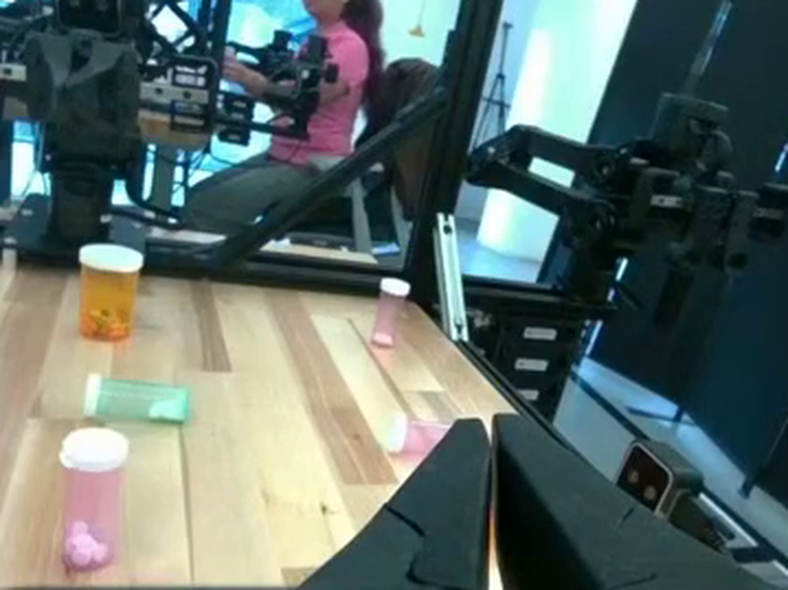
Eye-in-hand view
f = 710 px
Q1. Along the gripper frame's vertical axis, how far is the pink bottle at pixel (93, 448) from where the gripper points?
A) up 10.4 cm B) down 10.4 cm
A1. B) down 10.4 cm

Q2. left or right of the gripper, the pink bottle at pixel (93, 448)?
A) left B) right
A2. A) left

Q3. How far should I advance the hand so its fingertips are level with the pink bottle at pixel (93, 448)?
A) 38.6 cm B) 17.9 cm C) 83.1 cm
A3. B) 17.9 cm

